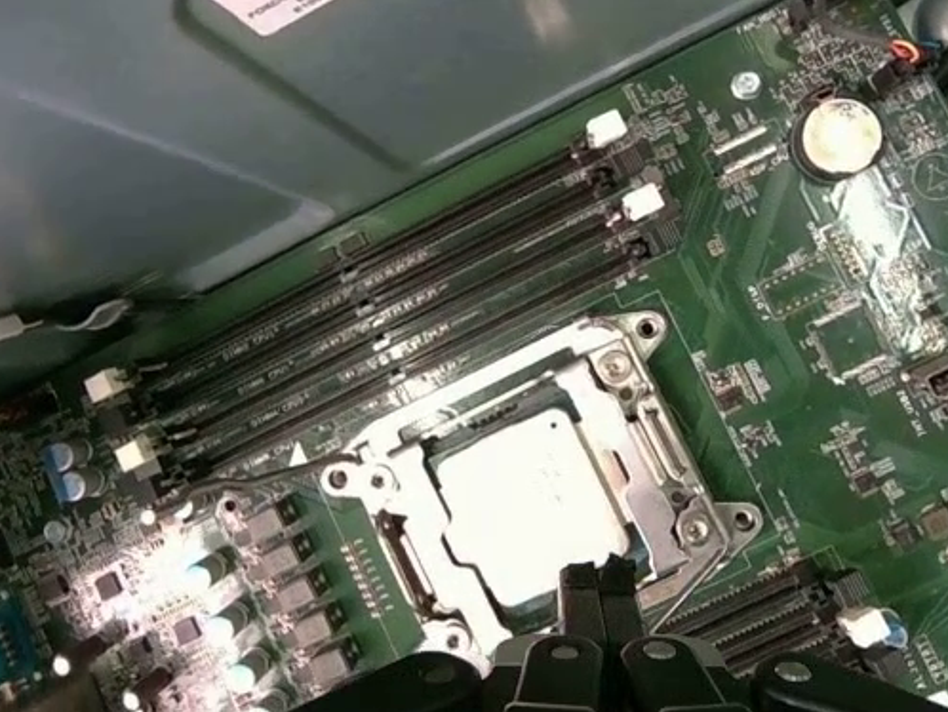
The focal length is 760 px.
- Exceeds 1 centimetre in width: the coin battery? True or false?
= true
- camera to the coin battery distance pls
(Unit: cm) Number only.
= 19.3
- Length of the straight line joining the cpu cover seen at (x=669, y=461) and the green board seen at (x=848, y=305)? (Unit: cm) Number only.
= 6.2
